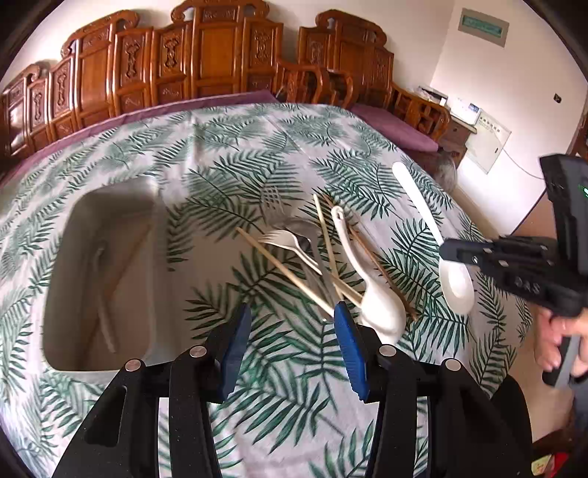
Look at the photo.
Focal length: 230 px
Subtracting the depth of point [244, 380] from that of point [361, 147] gives 0.324 metres.
Weighing point [183, 112] against point [183, 393] for camera distance, the nearer is point [183, 393].
Measured from the camera, point [404, 195] is 0.370 metres away.
A string stretched from point [183, 393] to point [404, 195] would measure 0.413 metres.
